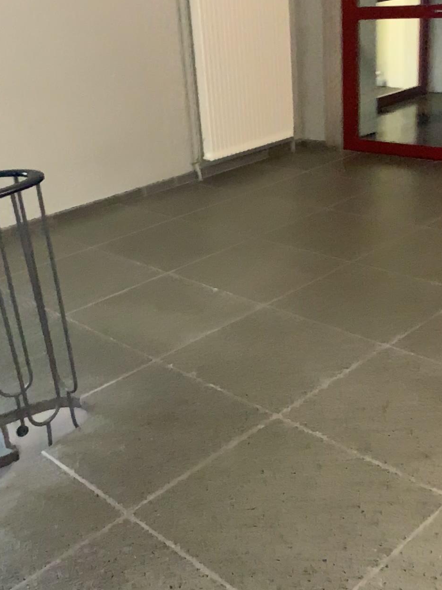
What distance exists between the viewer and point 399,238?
4.25 meters

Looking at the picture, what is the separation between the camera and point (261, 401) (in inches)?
109

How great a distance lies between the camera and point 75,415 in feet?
9.18

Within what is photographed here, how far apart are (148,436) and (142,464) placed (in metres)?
0.17

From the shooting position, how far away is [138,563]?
2065 millimetres

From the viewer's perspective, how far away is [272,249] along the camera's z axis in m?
4.24

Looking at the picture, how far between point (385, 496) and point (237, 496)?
445 mm

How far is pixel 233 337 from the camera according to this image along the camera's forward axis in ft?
10.7

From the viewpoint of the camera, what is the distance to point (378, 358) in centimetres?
299

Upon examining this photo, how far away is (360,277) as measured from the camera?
148 inches

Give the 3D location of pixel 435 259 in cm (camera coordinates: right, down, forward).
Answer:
(111, -18, 391)

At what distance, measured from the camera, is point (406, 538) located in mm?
2052

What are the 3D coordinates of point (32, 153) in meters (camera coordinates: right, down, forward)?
(-1.21, -0.91, 4.86)

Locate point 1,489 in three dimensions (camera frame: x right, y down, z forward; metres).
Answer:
(-0.71, 0.63, 2.42)

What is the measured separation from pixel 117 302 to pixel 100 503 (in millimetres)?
1538

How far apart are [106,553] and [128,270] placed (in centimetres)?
219
